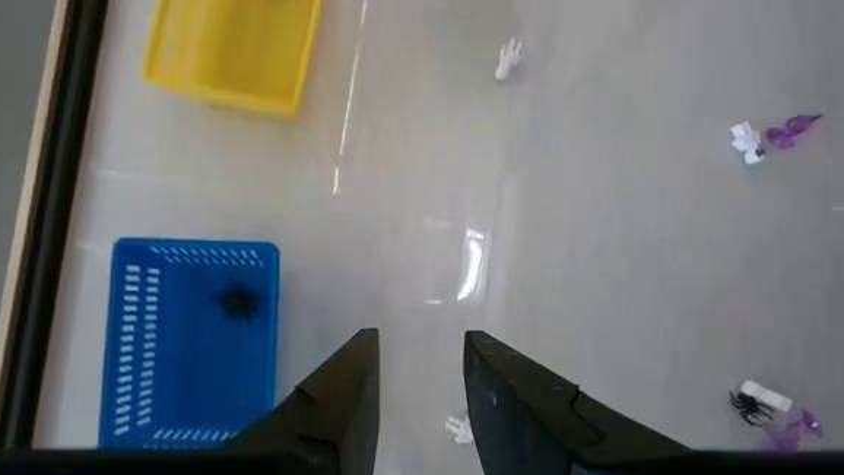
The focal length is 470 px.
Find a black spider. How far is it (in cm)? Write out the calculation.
Location: (754, 411)
Opposite edges: (730, 398), (768, 420)
Apparent size = sqrt((768 - 730)^2 + (420 - 398)^2) = 44 px
True size: about 3.4 cm
Distance = focal length * true size / apparent size = 470 * 3.4 / 44 = 36.3 cm
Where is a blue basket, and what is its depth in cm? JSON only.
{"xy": [190, 357], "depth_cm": 36.7}
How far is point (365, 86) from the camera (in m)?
0.390
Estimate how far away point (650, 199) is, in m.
0.387
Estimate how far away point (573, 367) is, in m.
0.377
